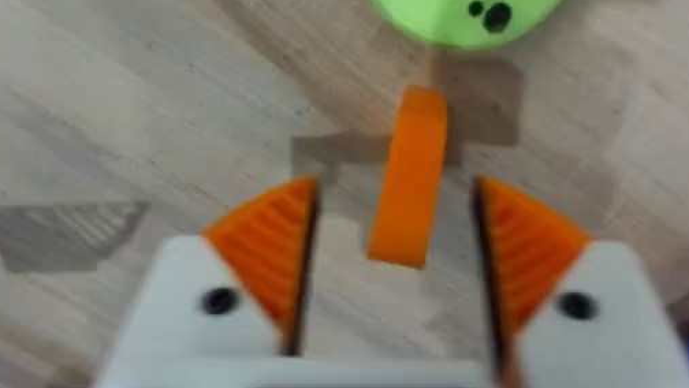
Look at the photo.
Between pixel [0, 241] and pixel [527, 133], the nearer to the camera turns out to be pixel [527, 133].
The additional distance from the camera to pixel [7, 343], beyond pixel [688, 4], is 15.5 cm.
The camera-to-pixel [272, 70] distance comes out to 23.7 cm.
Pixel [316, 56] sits 23.1 cm from the camera.
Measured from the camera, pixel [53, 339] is 34.1 cm away.
